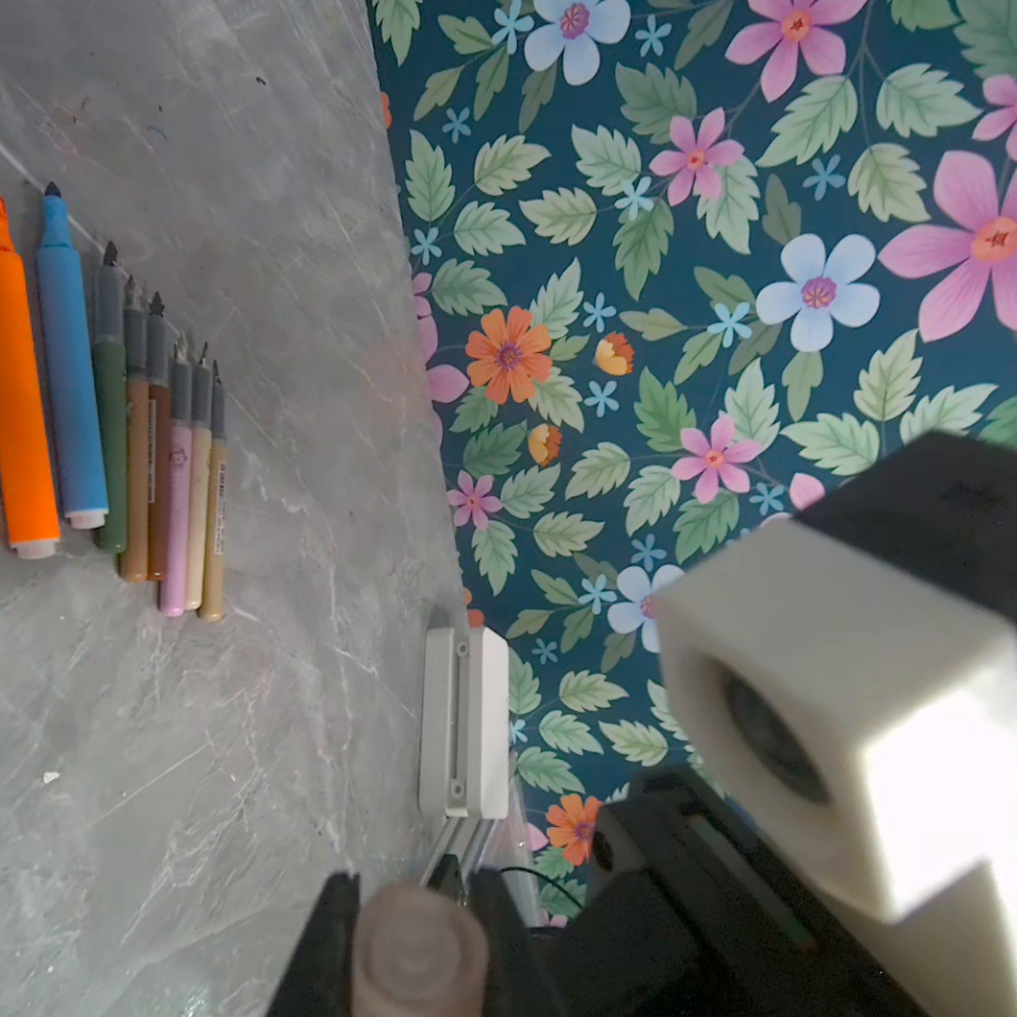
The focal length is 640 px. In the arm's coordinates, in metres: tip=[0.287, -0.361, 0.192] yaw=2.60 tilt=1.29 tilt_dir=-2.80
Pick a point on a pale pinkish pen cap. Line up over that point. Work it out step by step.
Pale pinkish pen cap: pixel (417, 995)
Going straight down, the gripper lands at: (412, 912)
Error right in the image ≈ -0.023 m
Error up in the image ≈ -0.004 m
Image right, in the arm's axes = (cos(yaw), sin(yaw)) = (cos(2.60), sin(2.60)) = (-0.857, 0.516)
Image up, in the arm's axes = (-sin(yaw), cos(yaw)) = (-0.516, -0.857)
Move = error right * image right + error up * image up = -0.023 * (-0.857, 0.516) + (-0.004) * (-0.516, -0.857) = (0.022, -0.008) m
Goal = tip + move = (0.287, -0.361) + (0.022, -0.008) = (0.309, -0.369) m
Length of the move = sqrt(0.022^2 + (-0.008)^2) = 0.023 m
Lined up before moving (within 0.02 m)? 0.023 >= 0.02, so no
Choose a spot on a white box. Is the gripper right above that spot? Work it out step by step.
White box: pixel (462, 721)
Going straight down, the gripper lands at: (412, 912)
Error right in the image ≈ 0.412 m
Error up in the image ≈ 0.076 m
Image right, in the arm's axes = (cos(yaw), sin(yaw)) = (cos(2.60), sin(2.60)) = (-0.857, 0.516)
Image up, in the arm's axes = (-sin(yaw), cos(yaw)) = (-0.516, -0.857)
Move = error right * image right + error up * image up = 0.412 * (-0.857, 0.516) + 0.076 * (-0.516, -0.857) = (-0.392, 0.147) m
Goal = tip + move = (0.287, -0.361) + (-0.392, 0.147) = (-0.105, -0.214) m
Length of the move = sqrt((-0.392)^2 + 0.147^2) = 0.419 m
Lined up (within 0.02 m)? 0.419 >= 0.02, so no
